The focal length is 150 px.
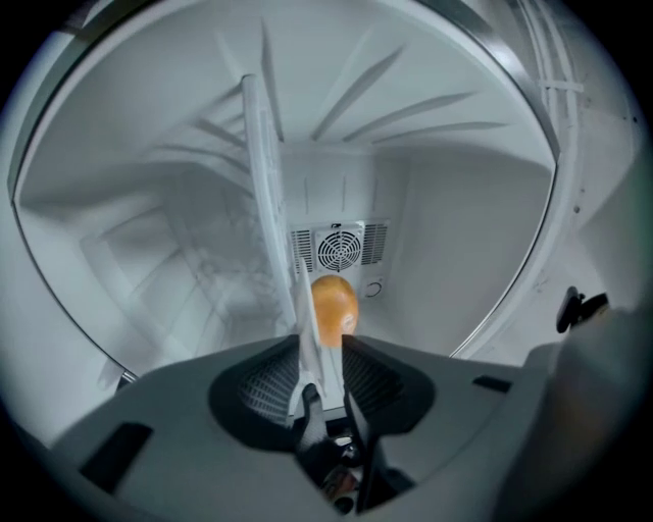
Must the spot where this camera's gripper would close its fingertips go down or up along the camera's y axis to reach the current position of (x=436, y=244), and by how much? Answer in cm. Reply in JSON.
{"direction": "up", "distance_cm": 8.2}

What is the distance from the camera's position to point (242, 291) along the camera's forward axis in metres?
0.29

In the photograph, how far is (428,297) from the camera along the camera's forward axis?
24.3 cm

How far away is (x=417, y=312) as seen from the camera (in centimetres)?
27.0

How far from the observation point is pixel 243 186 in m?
0.19

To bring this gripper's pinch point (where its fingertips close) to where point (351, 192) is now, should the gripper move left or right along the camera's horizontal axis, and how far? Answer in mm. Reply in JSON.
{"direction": "right", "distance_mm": 33}

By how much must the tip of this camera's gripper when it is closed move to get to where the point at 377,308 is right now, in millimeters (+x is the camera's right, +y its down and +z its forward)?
(122, 66, 264)

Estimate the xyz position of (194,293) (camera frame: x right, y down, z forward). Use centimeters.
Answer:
(-21.3, 5.1, 20.2)

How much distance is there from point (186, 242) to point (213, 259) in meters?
0.06

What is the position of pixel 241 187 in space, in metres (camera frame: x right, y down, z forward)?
(-0.123, -0.109, 0.194)

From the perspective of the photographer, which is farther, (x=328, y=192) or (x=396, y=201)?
(x=396, y=201)

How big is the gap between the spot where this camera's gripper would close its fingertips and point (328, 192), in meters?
0.20

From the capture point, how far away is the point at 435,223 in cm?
20.9

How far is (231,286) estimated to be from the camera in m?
0.28

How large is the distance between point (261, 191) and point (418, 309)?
31.9cm

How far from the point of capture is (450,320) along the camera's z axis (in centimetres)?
19.7

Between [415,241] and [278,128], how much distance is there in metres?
0.27

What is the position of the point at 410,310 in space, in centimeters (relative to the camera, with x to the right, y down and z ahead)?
(17.7, 10.2, 29.1)

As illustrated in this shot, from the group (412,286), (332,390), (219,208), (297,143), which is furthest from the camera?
(412,286)

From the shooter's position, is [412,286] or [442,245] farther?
[412,286]

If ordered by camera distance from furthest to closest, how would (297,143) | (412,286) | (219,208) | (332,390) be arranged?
(412,286) → (332,390) → (219,208) → (297,143)

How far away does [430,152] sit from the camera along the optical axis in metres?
0.16

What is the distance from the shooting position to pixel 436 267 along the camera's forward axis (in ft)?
0.72

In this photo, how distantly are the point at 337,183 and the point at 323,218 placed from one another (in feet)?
0.20

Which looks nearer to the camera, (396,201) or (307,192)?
(307,192)

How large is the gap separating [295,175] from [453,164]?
219 millimetres

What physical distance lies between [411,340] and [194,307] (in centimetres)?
41.4
